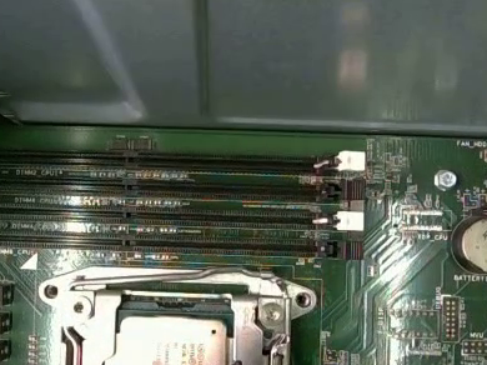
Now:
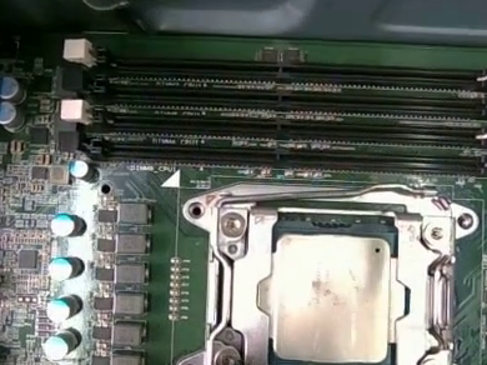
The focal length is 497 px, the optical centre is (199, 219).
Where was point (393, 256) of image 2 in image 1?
[230, 336]
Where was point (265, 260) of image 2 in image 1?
[109, 340]
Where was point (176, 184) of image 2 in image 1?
[34, 266]
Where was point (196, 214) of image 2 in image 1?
[51, 295]
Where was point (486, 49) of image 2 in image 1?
[325, 134]
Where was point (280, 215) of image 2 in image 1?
[124, 298]
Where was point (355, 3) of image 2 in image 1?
[180, 105]
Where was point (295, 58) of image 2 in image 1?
[144, 146]
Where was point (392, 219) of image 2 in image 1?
[229, 301]
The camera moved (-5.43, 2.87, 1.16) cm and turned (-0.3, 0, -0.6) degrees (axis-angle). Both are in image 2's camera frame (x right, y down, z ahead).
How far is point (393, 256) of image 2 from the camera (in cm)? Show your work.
Match in image 1: (230, 336)
Lens distortion: small
Without the rotation = (230, 336) rotated by (0.3, 0, 0.6) degrees = (229, 334)
Disparity in x = 229 − 393 = -164 px
Pixels from centre = 229 − 199 = 30 px
Depth = (focal length × move right − pixels from centre × move ahead) ÷ disparity = (497 × (-5.43) − 30 × 1.16) ÷ (-164) = (-2698.71 − 34.8) ÷ (-164) = -2733.51 ÷ (-164) = 16.7 cm
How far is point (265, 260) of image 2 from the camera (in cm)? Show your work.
Match in image 1: (109, 340)
Lens distortion: small
Without the rotation = (109, 340) rotated by (0.3, 0, 0.6) degrees = (108, 336)
Disparity in x = 108 − 265 = -157 px
Pixels from centre = 108 − 199 = -91 px
Depth = (focal length × move right − pixels from centre × move ahead) ÷ disparity = (497 × (-5.43) − (-91) × 1.16) ÷ (-157) = (-2698.71 − (-105.56)) ÷ (-157) = -2593.15 ÷ (-157) = 16.5 cm
